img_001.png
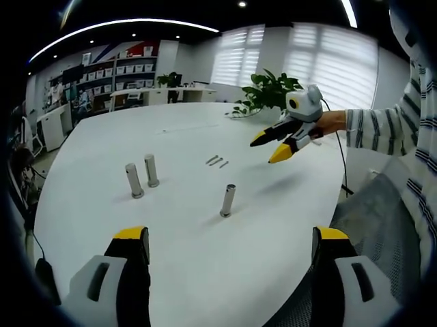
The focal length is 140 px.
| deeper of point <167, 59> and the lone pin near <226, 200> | point <167, 59> |
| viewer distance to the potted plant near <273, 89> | 29.7 inches |
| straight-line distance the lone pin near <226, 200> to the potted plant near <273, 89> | 31.1 inches |
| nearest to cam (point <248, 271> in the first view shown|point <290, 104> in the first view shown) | point <248, 271> in the first view shown |
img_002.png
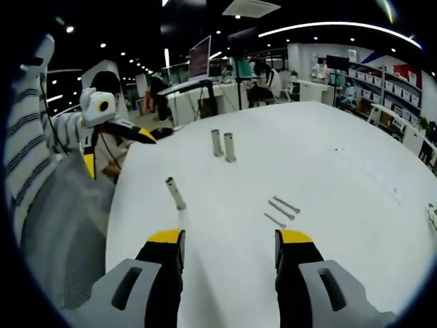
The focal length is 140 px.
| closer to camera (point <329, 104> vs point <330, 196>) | point <330, 196> |
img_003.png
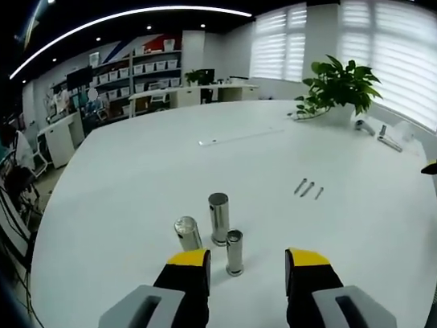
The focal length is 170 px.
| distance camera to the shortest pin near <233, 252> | 5.0 inches |
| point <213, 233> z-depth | 7.3 inches |
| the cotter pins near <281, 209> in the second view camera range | 8.2 inches |
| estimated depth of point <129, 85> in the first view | 132.0 inches |
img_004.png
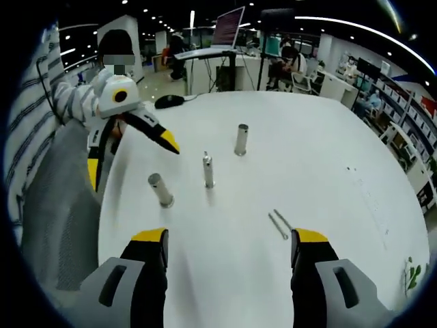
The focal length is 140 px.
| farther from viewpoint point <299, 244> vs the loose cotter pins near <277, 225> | the loose cotter pins near <277, 225> |
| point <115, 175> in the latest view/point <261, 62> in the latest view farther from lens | point <261, 62> in the latest view |
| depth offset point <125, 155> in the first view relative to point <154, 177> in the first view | 2.9 inches |
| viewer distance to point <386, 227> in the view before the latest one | 6.3 inches |
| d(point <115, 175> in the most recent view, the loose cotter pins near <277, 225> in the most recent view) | 13.3 inches |
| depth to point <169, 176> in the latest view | 10.3 inches |
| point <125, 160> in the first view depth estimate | 12.3 inches |
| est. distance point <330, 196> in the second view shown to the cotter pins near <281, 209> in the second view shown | 4.1 inches |
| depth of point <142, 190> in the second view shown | 11.2 inches |
